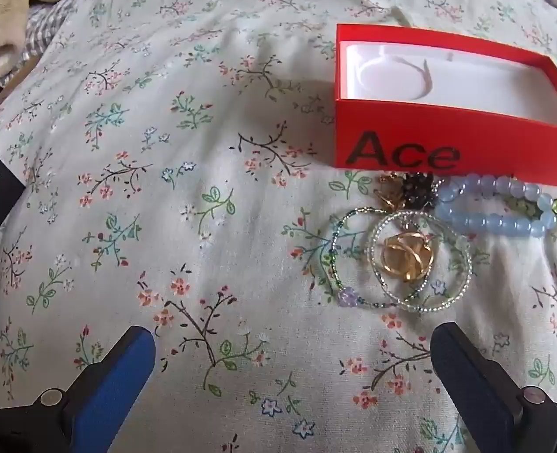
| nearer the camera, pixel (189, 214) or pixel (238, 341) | pixel (238, 341) |
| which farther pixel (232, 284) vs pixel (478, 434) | pixel (232, 284) |
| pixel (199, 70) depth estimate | 10 inches |
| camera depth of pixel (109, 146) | 9 inches |
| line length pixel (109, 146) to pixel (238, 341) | 7 inches |
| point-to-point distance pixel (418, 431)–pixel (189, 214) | 7 inches |
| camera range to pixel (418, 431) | 5 inches |
